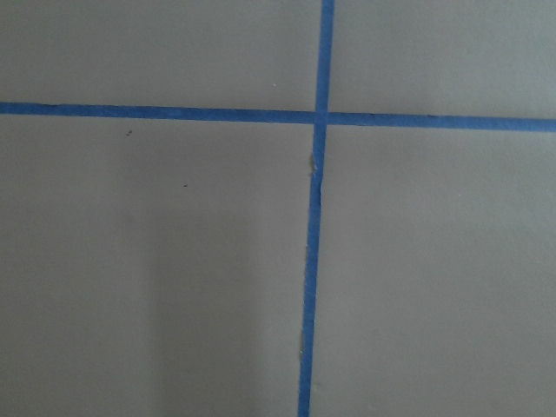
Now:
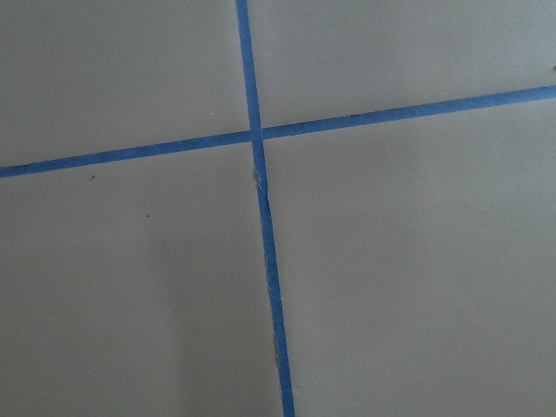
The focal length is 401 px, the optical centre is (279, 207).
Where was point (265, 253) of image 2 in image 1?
[307, 246]
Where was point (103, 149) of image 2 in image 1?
[146, 103]
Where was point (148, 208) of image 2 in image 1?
[188, 177]
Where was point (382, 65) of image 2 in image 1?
[474, 65]
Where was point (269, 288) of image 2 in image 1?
[306, 283]
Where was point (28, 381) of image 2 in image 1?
[34, 336]
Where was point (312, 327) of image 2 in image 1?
[343, 329]
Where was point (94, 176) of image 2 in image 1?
[131, 131]
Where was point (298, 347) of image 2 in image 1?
[325, 346]
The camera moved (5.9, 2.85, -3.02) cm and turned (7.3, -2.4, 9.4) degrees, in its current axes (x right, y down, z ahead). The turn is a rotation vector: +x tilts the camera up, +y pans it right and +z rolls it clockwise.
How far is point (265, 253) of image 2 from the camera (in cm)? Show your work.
Match in image 1: (307, 246)
Lens distortion: small
Corrected for the turn = (307, 246) rotated by (-7.3, 2.4, -9.4) degrees = (335, 292)
Parallax in x = 335 − 265 = 70 px
Pixels from centre = 335 − 279 = 56 px
Depth = (focal length × move right − pixels from centre × move ahead) ÷ parallax = (401 × 5.9 − 56 × (-3.02)) ÷ 70 = (2365.9 − (-169.12)) ÷ 70 = 2535.02 ÷ 70 = 36.2 cm
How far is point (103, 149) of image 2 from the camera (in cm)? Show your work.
Match in image 1: (146, 103)
Lens distortion: small
Corrected for the turn = (146, 103) rotated by (-7.3, 2.4, -9.4) degrees = (156, 178)
Parallax in x = 156 − 103 = 53 px
Pixels from centre = 156 − 279 = -123 px
Depth = (focal length × move right − pixels from centre × move ahead) ÷ parallax = (401 × 5.9 − (-123) × (-3.02)) ÷ 53 = (2365.9 − 371.46) ÷ 53 = 1994.44 ÷ 53 = 37.6 cm
